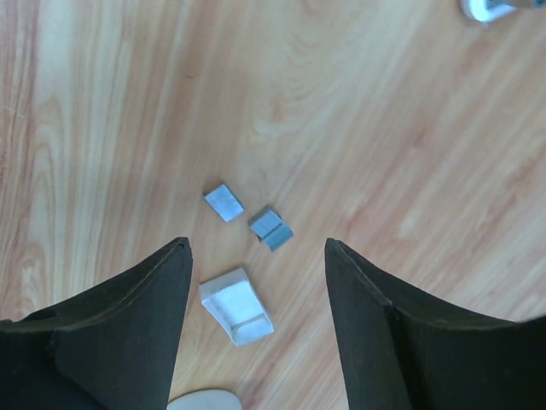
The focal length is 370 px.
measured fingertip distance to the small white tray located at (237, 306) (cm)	9
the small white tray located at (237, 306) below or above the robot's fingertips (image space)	below
